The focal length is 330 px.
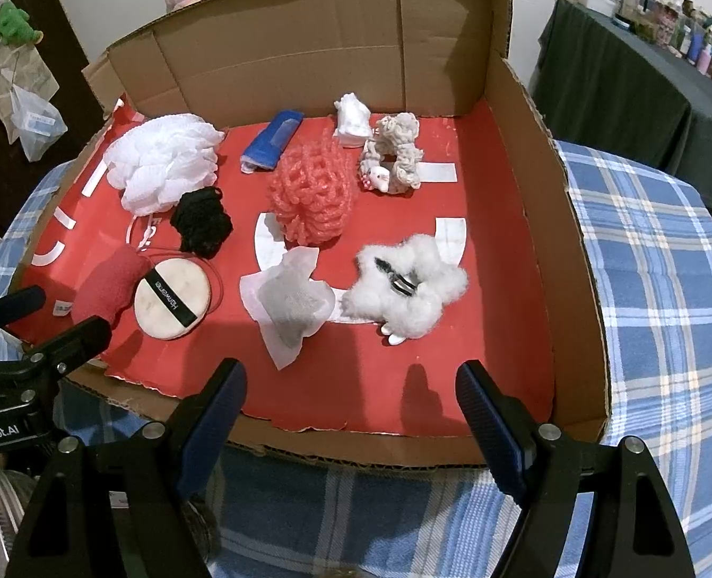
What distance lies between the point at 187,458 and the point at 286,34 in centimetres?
27.6

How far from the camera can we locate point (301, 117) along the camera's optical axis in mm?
264

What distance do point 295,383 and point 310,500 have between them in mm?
61

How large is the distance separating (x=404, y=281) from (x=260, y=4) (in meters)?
0.233

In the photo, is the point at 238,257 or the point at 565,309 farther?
the point at 238,257

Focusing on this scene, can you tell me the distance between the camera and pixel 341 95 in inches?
9.73

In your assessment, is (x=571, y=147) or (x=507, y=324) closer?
(x=507, y=324)

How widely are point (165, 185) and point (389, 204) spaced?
6.35 inches

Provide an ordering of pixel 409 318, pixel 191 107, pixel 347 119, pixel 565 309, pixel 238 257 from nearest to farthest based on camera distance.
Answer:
pixel 565 309
pixel 409 318
pixel 238 257
pixel 347 119
pixel 191 107

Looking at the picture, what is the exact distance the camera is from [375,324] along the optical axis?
0.172 m

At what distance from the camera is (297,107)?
261 millimetres

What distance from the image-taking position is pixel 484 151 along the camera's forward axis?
0.210 meters

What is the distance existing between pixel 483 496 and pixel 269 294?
15.2 centimetres

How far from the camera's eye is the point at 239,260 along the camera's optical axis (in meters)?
0.200

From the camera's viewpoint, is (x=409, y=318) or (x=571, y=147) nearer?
(x=409, y=318)

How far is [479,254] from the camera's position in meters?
0.185

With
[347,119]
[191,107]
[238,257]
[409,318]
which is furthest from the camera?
[191,107]

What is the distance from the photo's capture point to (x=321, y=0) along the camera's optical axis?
16.9 cm

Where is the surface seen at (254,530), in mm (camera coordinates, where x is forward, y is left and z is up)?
(127, 50, -123)

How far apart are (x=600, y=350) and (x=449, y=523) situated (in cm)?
10.3

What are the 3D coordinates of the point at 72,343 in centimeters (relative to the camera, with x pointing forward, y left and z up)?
(10.6, 12.8, -2.6)

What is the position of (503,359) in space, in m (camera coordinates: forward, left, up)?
(0.150, -0.074, -0.035)

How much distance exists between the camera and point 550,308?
125mm
